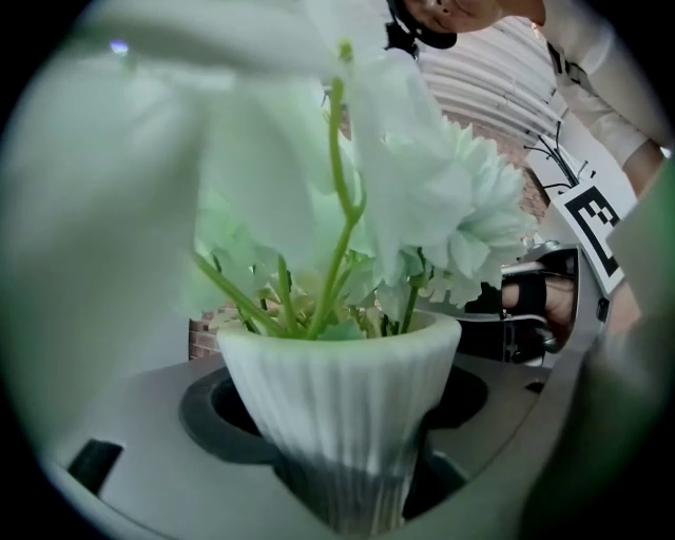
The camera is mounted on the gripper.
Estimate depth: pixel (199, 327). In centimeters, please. The camera is 54.6cm from pixel (199, 327).
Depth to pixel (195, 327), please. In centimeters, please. Approximately 54.7cm.
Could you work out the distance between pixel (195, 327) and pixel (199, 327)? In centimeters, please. I'd say 3.0cm.
